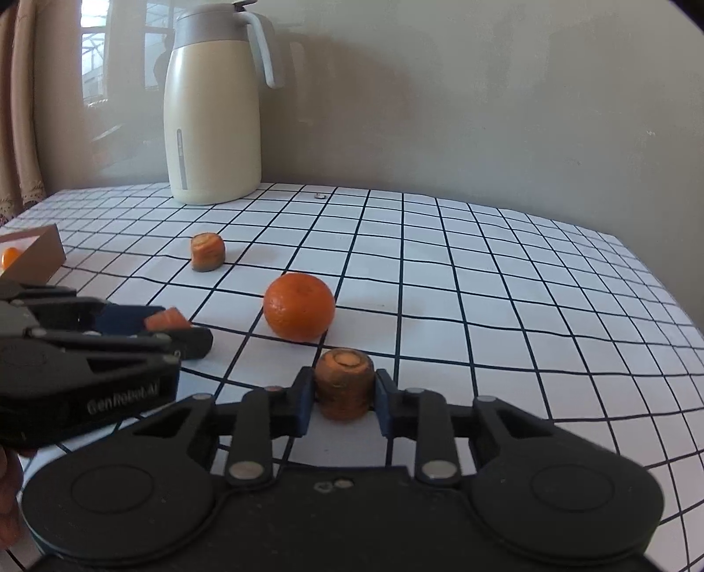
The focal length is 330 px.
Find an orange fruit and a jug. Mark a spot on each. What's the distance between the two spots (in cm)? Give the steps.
Orange fruit: pixel (299, 302), depth ≈ 18.5 cm
Jug: pixel (211, 94), depth ≈ 31.0 cm
Gap in the image plane ≈ 28.0 cm
Depth gap = 31.0 - 18.5 = 12.5 cm
Total distance = sqrt(gap in the image plane^2 + depth gap^2) = sqrt(28.0^2 + 12.5^2) = 30.7 cm
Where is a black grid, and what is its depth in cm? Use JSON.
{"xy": [463, 298], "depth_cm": 24.9}
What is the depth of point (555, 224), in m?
0.414
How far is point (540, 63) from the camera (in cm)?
31.4
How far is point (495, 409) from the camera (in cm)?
8.2
